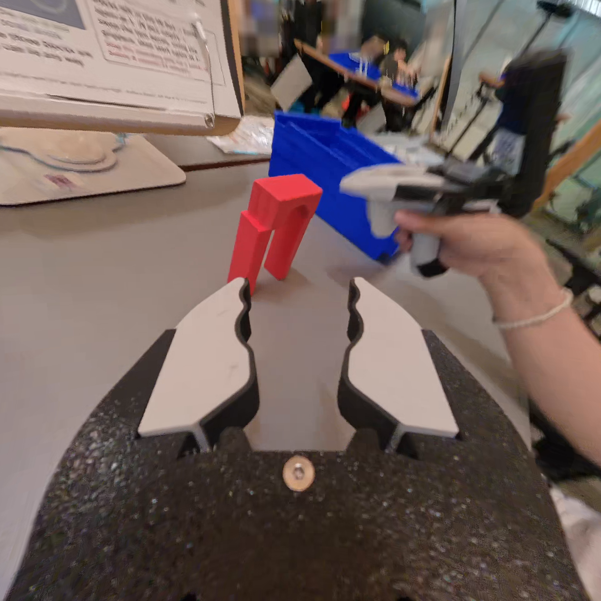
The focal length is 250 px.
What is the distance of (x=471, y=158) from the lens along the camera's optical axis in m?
2.49

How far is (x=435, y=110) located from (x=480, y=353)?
38.73 inches

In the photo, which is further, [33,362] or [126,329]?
[126,329]

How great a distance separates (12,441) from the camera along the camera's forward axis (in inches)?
5.78

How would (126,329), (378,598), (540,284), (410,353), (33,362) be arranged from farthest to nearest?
(540,284)
(126,329)
(33,362)
(410,353)
(378,598)

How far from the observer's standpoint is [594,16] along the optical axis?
161.95 inches

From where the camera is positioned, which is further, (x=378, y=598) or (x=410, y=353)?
(x=410, y=353)

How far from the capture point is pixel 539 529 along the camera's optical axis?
45 mm

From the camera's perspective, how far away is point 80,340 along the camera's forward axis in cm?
19.3

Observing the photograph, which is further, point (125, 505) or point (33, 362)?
point (33, 362)

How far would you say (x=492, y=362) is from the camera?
355 millimetres

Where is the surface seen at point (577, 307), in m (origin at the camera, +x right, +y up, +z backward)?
(2.609, -0.063, -2.378)

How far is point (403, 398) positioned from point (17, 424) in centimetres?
22.1

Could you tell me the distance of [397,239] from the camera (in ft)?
0.97

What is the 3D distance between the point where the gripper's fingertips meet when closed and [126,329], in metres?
0.16

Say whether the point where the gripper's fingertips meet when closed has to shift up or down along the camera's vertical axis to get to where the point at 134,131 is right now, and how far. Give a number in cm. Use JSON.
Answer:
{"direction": "up", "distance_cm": 15.8}

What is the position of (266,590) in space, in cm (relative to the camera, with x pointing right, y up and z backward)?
(-0.5, -4.2, -3.7)

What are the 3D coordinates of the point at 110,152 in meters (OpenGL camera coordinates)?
(-0.262, 0.205, -0.348)

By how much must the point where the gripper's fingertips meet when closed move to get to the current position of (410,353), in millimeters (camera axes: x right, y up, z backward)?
(36, -28, 63)

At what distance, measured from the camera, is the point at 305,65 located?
9.332ft

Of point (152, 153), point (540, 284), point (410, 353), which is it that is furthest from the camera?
point (152, 153)

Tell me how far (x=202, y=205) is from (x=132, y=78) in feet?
0.47

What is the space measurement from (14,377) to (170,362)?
0.577 ft

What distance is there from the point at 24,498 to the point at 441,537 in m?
0.21

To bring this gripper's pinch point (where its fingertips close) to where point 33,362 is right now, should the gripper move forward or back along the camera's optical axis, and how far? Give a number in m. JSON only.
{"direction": "forward", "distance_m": 0.032}

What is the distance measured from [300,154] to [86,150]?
0.29 m

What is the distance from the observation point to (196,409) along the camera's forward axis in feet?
0.21
